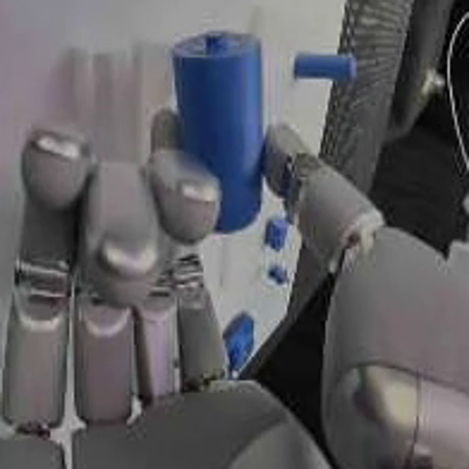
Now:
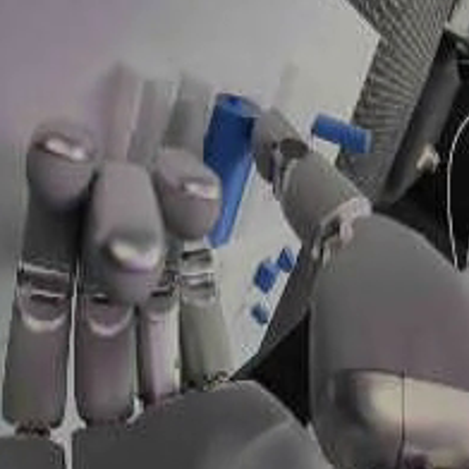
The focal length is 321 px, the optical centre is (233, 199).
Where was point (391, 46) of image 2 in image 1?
out of view
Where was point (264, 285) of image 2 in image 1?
[276, 244]
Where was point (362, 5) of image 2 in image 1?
out of view
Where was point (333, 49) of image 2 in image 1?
out of view
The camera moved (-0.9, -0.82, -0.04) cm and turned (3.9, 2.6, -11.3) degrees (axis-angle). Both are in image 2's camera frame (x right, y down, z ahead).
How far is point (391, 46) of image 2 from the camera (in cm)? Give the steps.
Match in image 1: out of view, so can't triangulate
Depth ≈ 33.9 cm
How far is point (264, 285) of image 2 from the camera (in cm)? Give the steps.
Match in image 1: (276, 244)
Lens distortion: too large to triangulate
Depth ≈ 29.8 cm
